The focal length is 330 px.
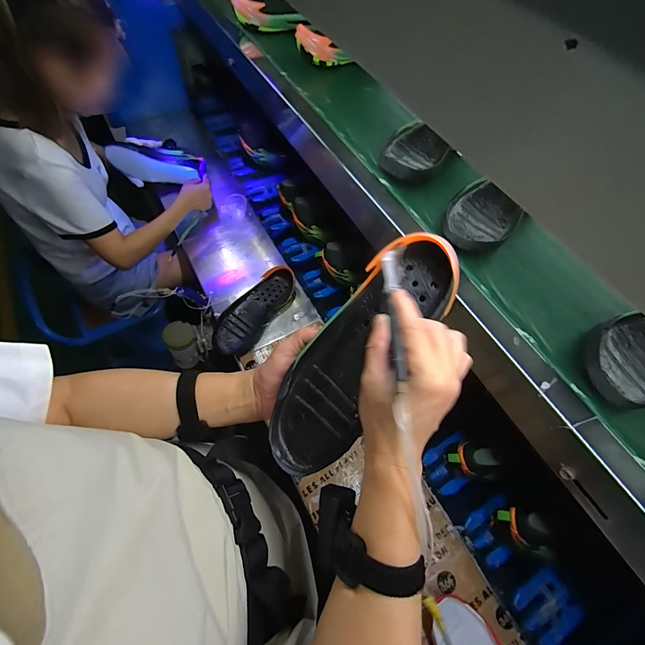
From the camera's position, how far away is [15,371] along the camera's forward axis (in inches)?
11.30

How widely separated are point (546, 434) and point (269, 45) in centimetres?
98.1

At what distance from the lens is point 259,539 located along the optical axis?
1.105 ft

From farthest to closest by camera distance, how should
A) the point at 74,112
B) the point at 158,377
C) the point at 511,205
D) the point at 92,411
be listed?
the point at 74,112, the point at 511,205, the point at 158,377, the point at 92,411

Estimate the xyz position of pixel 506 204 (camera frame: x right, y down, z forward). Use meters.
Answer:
(0.271, -0.174, 0.486)

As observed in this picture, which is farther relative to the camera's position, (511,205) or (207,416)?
(511,205)

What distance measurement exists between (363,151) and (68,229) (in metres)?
0.64

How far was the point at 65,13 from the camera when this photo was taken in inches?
21.77

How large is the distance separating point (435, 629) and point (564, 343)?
1.636 feet

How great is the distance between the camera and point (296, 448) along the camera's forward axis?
35.1 cm

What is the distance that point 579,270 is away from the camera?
44.3 cm

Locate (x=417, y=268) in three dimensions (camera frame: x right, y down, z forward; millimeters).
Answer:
(100, -57, 346)

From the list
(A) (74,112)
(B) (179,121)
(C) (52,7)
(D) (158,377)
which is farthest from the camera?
(B) (179,121)

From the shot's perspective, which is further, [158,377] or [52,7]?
[52,7]

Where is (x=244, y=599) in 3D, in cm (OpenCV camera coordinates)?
(-6.9, 24.6, 29.4)

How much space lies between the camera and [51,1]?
53.8 centimetres

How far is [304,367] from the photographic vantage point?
0.37m

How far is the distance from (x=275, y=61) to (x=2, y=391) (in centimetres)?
76.0

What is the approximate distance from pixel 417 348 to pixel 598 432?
25.6 cm

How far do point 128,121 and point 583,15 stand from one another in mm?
1219

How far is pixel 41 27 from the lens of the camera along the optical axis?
1.813 feet

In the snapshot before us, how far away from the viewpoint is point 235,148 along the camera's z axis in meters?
1.14

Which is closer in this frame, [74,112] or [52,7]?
[52,7]
